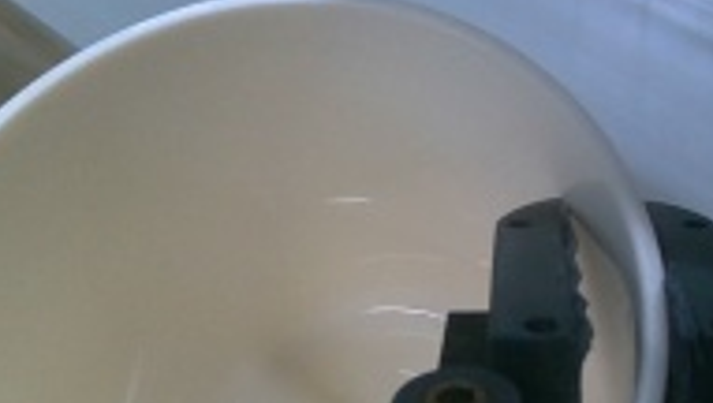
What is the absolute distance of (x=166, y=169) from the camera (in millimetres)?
159

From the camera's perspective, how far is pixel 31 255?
13.7 cm

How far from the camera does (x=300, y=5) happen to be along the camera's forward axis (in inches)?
5.15

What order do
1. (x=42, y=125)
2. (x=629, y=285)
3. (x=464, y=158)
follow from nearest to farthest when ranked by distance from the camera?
(x=629, y=285)
(x=42, y=125)
(x=464, y=158)

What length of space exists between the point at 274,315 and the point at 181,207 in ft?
0.119

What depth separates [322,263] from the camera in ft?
0.615

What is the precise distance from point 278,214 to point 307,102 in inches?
1.25

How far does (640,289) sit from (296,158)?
0.314 feet

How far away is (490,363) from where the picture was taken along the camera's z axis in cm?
7.6

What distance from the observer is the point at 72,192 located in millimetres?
143

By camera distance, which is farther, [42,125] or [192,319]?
[192,319]

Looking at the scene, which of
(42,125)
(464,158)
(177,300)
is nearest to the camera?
(42,125)

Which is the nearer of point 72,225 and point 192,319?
point 72,225

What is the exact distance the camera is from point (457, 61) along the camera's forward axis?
0.414ft

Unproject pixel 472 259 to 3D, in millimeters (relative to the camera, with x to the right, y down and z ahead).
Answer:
(25, 13, 175)

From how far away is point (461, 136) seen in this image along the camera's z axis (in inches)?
5.71

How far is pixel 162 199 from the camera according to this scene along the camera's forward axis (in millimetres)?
164

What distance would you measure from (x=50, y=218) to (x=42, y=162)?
0.010 meters

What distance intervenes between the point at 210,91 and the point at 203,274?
0.047m

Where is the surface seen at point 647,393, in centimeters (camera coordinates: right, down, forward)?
(3.0, 2.0, 7.9)

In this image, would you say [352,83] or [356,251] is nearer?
[352,83]

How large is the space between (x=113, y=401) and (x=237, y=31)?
0.077 m

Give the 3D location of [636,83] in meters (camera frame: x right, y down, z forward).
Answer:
(0.085, -0.036, 0.237)
